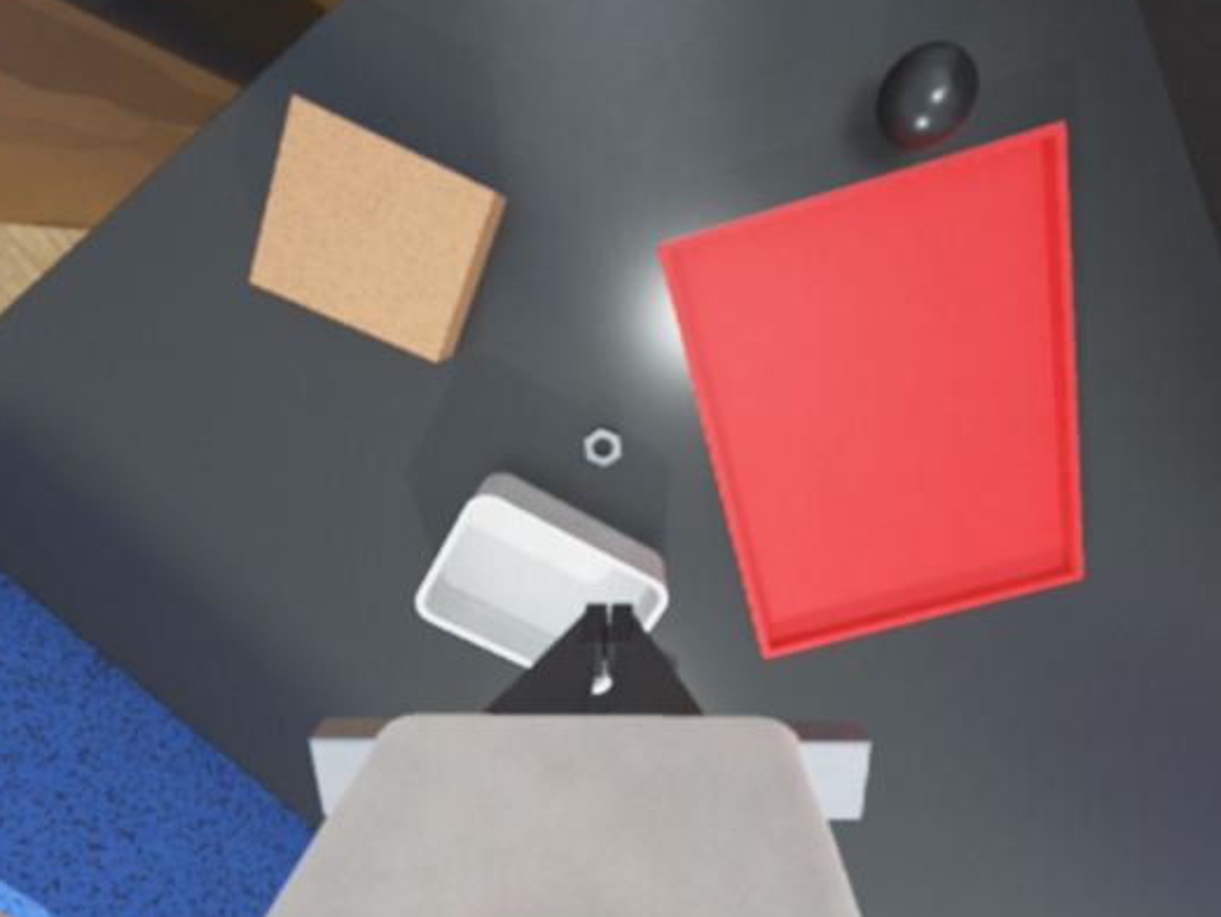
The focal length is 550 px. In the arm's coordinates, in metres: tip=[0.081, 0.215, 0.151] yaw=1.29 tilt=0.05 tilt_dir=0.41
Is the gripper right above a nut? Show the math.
Nut: at (602, 454)
Spot straight below the gripper: (620, 432)
Gap right in the picture ≈ -0.011 m
Gap up in the picture ≈ -0.013 m
Picture right, in the arm's axes = (cos(yaw), sin(yaw)) = (cos(1.29), sin(1.29)) = (0.277, 0.961)
Picture up, in the arm's axes = (-sin(yaw), cos(yaw)) = (-0.961, 0.277)
Move = gap right × picture right + gap up × picture up = -0.011 × (0.277, 0.961) + (-0.013) × (-0.961, 0.277) = (0.009, -0.014) m
Target = tip + move = (0.081, 0.215) + (0.009, -0.014) = (0.090, 0.201) m
Distance to move = √(0.009² + (-0.014)²) = 0.017 m
Lined up (within 0.02 m)? 0.017 < 0.02, so yes
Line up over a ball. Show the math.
Ball: at (927, 97)
Spot straight below the gripper: (620, 432)
Gap right in the picture ≈ 0.135 m
Gap up in the picture ≈ 0.162 m
Picture right, in the arm's axes = (cos(yaw), sin(yaw)) = (cos(1.29), sin(1.29)) = (0.277, 0.961)
Picture up, in the arm's axes = (-sin(yaw), cos(yaw)) = (-0.961, 0.277)
Move = gap right × picture right + gap up × picture up = 0.135 × (0.277, 0.961) + 0.162 × (-0.961, 0.277) = (-0.118, 0.175) m
Target = tip + move = (0.081, 0.215) + (-0.118, 0.175) = (-0.037, 0.390) m
Distance to move = √((-0.118)² + 0.175²) = 0.211 m
Lined up to begin with (within 0.02 m)? 0.211 ≥ 0.02, so no
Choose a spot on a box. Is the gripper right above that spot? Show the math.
Box: at (373, 232)
Spot straight below the gripper: (620, 432)
Gap right in the picture ≈ -0.117 m
Gap up in the picture ≈ 0.107 m
Picture right, in the arm's axes = (cos(yaw), sin(yaw)) = (cos(1.29), sin(1.29)) = (0.277, 0.961)
Picture up, in the arm's axes = (-sin(yaw), cos(yaw)) = (-0.961, 0.277)
Move = gap right × picture right + gap up × picture up = -0.117 × (0.277, 0.961) + 0.107 × (-0.961, 0.277) = (-0.135, -0.083) m
Target = tip + move = (0.081, 0.215) + (-0.135, -0.083) = (-0.054, 0.132) m
Distance to move = √((-0.135)² + (-0.083)²) = 0.158 m
Lined up (within 0.02 m)? 0.158 ≥ 0.02, so no
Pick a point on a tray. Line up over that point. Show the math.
Tray: at (534, 571)
Spot straight below the gripper: (620, 432)
Gap right in the picture ≈ -0.055 m
Gap up in the picture ≈ -0.092 m
Picture right, in the arm's axes = (cos(yaw), sin(yaw)) = (cos(1.29), sin(1.29)) = (0.277, 0.961)
Picture up, in the arm's axes = (-sin(yaw), cos(yaw)) = (-0.961, 0.277)
Move = gap right × picture right + gap up × picture up = -0.055 × (0.277, 0.961) + (-0.092) × (-0.961, 0.277) = (0.073, -0.078) m
Target = tip + move = (0.081, 0.215) + (0.073, -0.078) = (0.154, 0.137) m
Distance to move = √(0.073² + (-0.078)²) = 0.107 m
Lined up to begin with (within 0.02 m)? 0.107 ≥ 0.02, so no
